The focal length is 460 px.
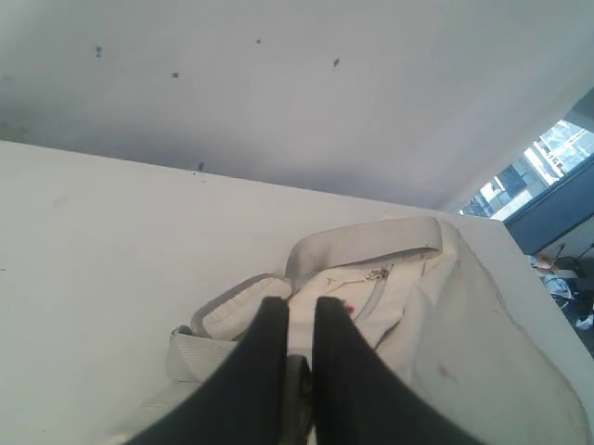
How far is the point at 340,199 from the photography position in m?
0.654

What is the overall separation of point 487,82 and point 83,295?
53.1 centimetres

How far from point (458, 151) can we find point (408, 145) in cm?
10.0

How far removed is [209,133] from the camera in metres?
0.525

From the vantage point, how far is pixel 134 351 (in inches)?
14.21

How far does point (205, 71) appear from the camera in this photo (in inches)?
17.85

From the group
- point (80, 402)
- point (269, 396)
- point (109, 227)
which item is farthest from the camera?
point (109, 227)

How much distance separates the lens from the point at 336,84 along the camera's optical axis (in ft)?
1.716

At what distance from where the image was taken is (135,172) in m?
0.511

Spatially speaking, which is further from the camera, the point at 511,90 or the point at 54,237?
the point at 511,90

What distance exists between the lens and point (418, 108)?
1.987 ft

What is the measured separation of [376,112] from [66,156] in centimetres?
36.6

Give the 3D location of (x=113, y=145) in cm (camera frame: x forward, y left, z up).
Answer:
(49.6, 19.6, 6.1)

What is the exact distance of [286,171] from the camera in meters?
0.638

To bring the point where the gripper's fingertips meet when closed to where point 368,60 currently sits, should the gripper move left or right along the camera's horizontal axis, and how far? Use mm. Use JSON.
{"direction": "right", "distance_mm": 79}

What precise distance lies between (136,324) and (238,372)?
0.333m

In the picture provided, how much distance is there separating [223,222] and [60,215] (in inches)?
6.51

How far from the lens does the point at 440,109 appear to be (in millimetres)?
619

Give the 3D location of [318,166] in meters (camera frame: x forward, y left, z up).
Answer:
(0.652, -0.033, 0.051)

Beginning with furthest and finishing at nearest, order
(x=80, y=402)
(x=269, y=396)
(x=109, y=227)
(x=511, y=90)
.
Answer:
(x=511, y=90) > (x=109, y=227) > (x=80, y=402) > (x=269, y=396)

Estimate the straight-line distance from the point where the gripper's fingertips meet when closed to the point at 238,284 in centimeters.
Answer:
35.4

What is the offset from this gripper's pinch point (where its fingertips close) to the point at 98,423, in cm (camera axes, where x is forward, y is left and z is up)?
(19.3, 13.5, -11.8)

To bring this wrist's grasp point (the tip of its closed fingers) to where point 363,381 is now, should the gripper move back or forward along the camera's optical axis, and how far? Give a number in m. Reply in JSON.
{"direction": "back", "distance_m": 0.042}

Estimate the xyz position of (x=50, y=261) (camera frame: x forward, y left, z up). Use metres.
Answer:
(0.385, 0.205, -0.050)

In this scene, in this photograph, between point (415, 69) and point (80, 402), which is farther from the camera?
point (415, 69)

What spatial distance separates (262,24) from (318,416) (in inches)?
15.50
